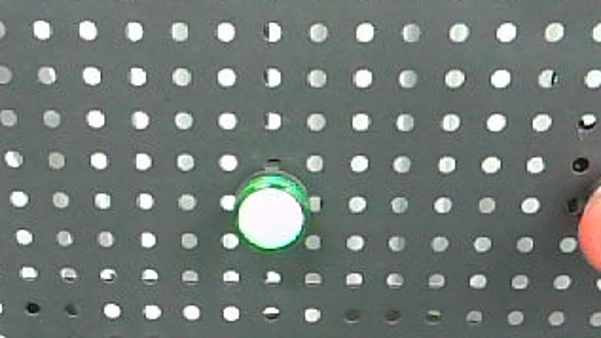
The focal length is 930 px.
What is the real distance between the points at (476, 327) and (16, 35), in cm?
20.3
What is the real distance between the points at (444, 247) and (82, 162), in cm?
13.8
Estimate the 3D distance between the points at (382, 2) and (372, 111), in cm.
3.7
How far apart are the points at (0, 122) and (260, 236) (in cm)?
10.2
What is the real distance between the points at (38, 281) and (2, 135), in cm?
6.0
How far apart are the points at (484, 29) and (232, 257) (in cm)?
12.3
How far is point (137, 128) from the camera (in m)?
0.336
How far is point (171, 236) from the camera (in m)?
0.354
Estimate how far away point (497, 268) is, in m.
0.351
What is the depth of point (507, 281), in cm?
35.5
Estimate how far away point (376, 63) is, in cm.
32.1
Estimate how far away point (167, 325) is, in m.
0.372
